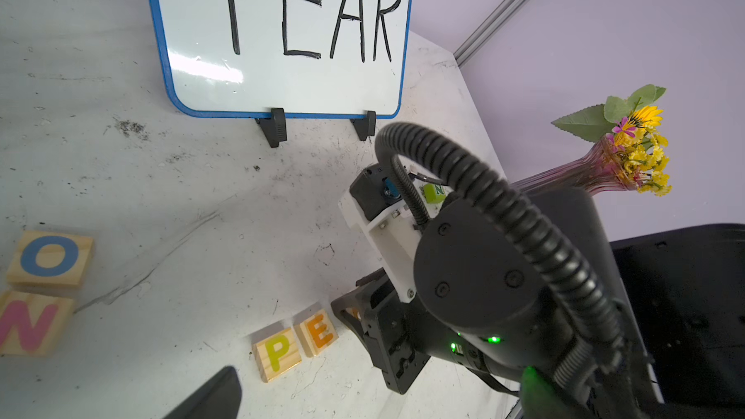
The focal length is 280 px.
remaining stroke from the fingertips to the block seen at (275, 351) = 96 mm.
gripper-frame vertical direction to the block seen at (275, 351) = Down.
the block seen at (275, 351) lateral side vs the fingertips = Left.
